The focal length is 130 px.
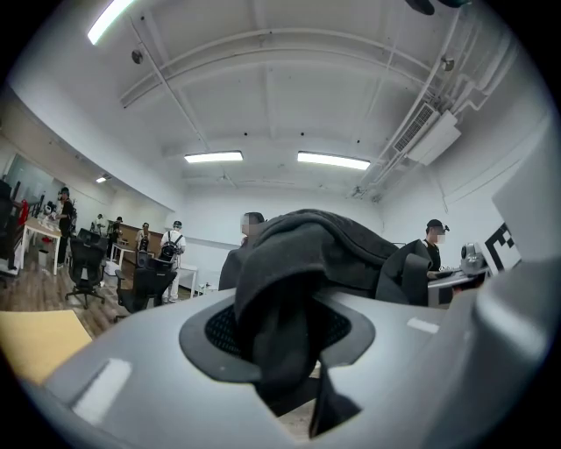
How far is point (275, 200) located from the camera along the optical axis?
3.476m

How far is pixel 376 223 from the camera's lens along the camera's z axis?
3.160 m

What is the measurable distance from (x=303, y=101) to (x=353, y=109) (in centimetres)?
79.7

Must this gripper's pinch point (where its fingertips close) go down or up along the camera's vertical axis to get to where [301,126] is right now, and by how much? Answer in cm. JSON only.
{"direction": "up", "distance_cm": 174.4}

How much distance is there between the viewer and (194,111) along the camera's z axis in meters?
1.747

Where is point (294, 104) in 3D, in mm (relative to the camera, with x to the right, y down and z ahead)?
(277, -1843, 1650)

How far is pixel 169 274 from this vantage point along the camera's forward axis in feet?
3.953

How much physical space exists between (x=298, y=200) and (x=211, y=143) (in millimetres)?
2504

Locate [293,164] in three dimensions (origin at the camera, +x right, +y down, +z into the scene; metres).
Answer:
(0.369, -1.344, 2.890)

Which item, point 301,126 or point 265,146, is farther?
point 265,146

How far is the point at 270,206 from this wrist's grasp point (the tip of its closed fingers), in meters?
3.380

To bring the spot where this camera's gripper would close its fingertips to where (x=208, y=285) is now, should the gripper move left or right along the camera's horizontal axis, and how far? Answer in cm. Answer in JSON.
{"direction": "left", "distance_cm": 163.1}

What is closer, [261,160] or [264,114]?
[264,114]

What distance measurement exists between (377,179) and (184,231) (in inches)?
205.19

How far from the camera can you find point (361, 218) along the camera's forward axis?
322.1 centimetres

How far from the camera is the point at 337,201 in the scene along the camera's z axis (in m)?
3.376

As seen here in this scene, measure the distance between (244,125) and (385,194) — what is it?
379.4 cm

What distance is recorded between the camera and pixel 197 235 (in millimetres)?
3384

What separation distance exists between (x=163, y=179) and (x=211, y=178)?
4.391ft

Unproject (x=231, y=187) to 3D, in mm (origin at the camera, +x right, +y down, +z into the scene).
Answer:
(-1313, -1023, 3643)

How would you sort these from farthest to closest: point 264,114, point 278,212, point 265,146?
point 278,212 → point 265,146 → point 264,114

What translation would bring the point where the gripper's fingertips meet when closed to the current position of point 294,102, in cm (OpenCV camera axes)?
(25.2, -191.3, 150.0)

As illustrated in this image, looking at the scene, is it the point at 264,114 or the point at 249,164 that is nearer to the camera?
the point at 264,114

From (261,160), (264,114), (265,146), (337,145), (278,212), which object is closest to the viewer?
(264,114)

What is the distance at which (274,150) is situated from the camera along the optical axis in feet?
8.471

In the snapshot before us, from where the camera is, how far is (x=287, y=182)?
3259 mm

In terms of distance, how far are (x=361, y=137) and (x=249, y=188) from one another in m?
2.931
